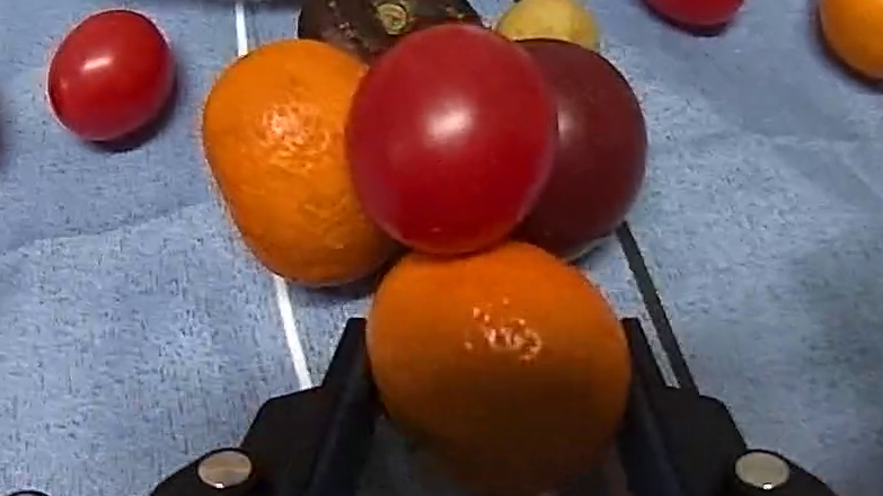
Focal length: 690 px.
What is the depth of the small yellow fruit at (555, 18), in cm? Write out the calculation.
True span ≈ 2.1 cm
Edge pixels: (505, 12), (596, 24)
Span in pixels = √((596 - 505)² + (24 - 12)²) = 92 px
Depth = focal length × true span / span in pixels = 690 × 2.1 / 92 = 15.8 cm
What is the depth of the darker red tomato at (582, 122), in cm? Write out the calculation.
True span ≈ 3.7 cm
Edge pixels: (582, 46), (583, 250)
Span in pixels = √((583 - 582)² + (250 - 46)²) = 204 px
Depth = focal length × true span / span in pixels = 690 × 3.7 / 204 = 12.5 cm
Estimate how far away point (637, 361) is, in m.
0.105
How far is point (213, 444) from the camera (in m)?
0.113
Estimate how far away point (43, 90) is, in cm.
15.0
